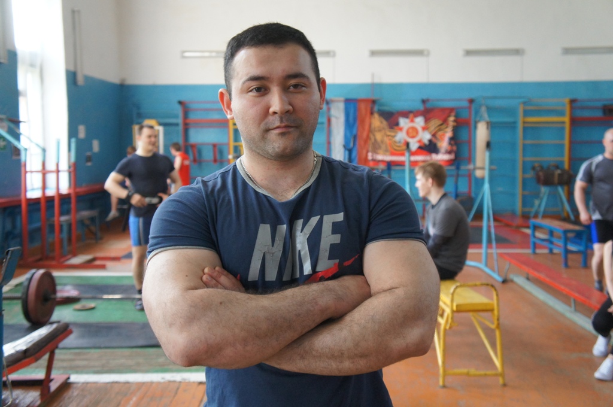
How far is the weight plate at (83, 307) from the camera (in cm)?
620.2
